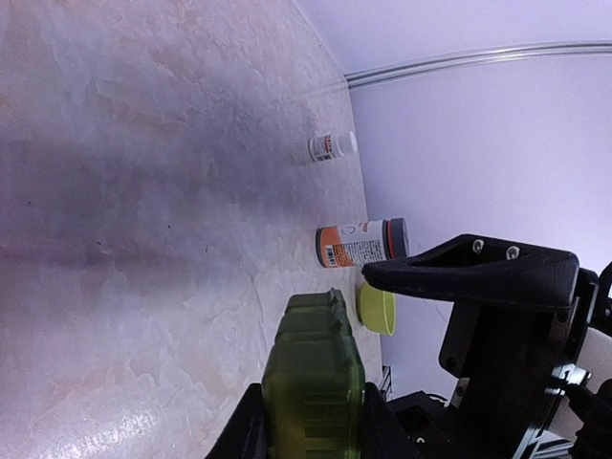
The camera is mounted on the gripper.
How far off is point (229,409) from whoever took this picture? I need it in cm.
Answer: 21.4
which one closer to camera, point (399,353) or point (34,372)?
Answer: point (34,372)
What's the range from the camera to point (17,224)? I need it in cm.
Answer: 10.3
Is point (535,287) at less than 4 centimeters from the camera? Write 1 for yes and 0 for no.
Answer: 0
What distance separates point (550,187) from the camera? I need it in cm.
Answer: 64.8
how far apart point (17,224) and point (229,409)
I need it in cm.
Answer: 18.3
